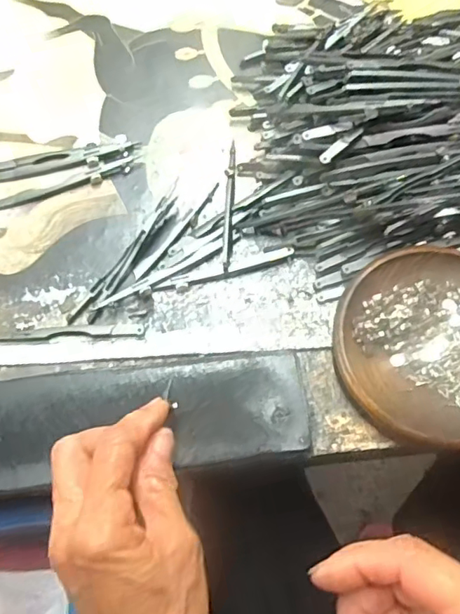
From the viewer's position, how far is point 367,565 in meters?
0.212

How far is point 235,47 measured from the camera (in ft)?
1.381

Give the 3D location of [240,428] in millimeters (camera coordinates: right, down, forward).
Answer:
(6, 66, 291)

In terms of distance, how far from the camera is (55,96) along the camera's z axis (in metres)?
0.404

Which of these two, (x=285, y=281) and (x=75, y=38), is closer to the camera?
(x=285, y=281)

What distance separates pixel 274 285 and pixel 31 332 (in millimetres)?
152

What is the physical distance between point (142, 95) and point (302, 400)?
262 mm

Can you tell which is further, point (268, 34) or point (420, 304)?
point (268, 34)

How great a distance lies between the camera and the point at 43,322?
0.327 metres

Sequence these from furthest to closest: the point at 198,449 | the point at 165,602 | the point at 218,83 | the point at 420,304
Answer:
the point at 218,83 → the point at 420,304 → the point at 198,449 → the point at 165,602

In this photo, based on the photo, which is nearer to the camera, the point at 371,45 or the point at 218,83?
the point at 371,45

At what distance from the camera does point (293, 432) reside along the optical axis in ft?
0.947

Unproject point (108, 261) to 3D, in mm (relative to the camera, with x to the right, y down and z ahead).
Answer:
(-79, -30, 344)

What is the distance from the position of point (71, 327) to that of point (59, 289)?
0.097 ft

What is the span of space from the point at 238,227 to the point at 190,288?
0.053m

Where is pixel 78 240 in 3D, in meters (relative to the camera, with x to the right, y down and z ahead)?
(-0.101, -0.044, 0.352)

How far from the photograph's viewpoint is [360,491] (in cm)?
87.3

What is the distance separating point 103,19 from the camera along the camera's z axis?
0.438 metres

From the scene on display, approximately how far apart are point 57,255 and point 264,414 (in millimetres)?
170

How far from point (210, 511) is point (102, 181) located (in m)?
0.245

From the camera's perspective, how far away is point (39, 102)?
1.315 ft

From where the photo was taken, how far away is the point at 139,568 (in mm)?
212

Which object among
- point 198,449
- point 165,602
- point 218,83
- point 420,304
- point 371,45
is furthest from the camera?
point 218,83
